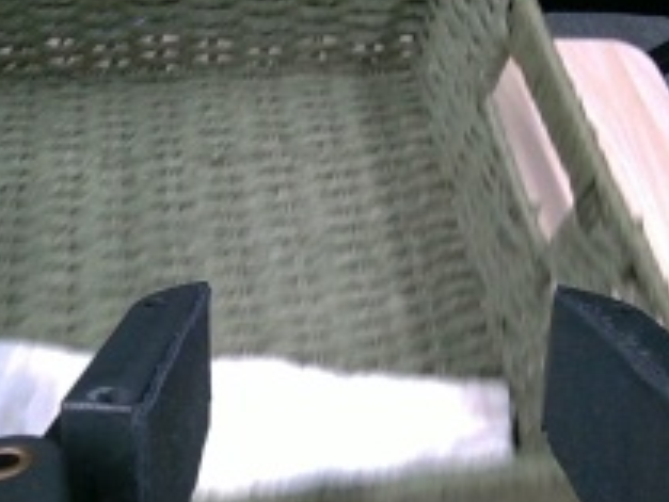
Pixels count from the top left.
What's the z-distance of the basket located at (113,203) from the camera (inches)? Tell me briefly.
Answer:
The basket located at (113,203) is at a depth of 12.7 inches.
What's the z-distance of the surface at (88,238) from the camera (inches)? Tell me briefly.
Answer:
The surface at (88,238) is at a depth of 12.2 inches.
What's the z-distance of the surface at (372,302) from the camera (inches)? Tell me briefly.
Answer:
The surface at (372,302) is at a depth of 12.3 inches.
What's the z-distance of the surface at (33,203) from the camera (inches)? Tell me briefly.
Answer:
The surface at (33,203) is at a depth of 12.4 inches.
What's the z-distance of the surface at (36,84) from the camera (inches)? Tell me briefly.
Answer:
The surface at (36,84) is at a depth of 14.0 inches.
